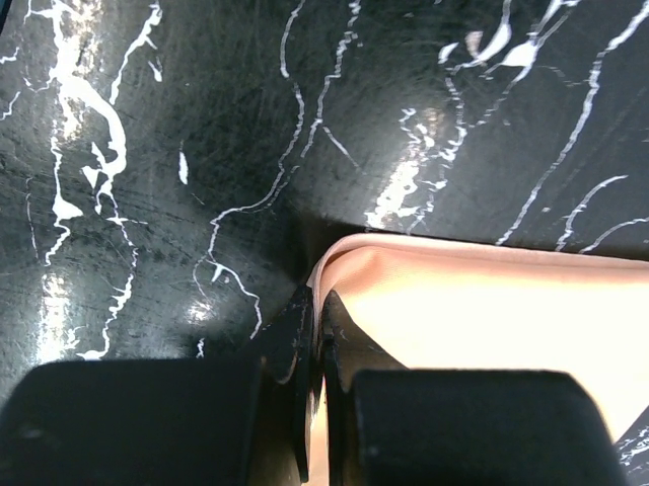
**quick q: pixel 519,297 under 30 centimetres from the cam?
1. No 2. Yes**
2

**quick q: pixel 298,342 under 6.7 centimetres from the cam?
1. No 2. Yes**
1

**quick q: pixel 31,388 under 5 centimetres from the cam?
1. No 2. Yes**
2

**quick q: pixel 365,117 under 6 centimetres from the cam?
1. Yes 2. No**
2

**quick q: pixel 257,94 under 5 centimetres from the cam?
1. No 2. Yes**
1

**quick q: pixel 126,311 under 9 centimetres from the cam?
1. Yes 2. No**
2

